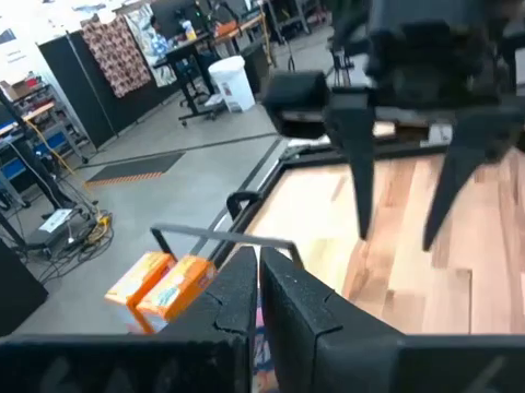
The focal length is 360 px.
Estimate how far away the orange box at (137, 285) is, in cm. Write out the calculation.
True size ~ 8.0 cm
Opposite edges: (125, 326), (147, 254)
Apparent size = sqrt((147 - 125)**2 + (326 - 254)**2) = 75 px
Depth = focal length * true size / apparent size = 360 * 8.0 / 75 = 38.4 cm
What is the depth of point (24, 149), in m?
3.070
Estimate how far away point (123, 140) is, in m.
5.489
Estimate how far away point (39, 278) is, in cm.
276.1
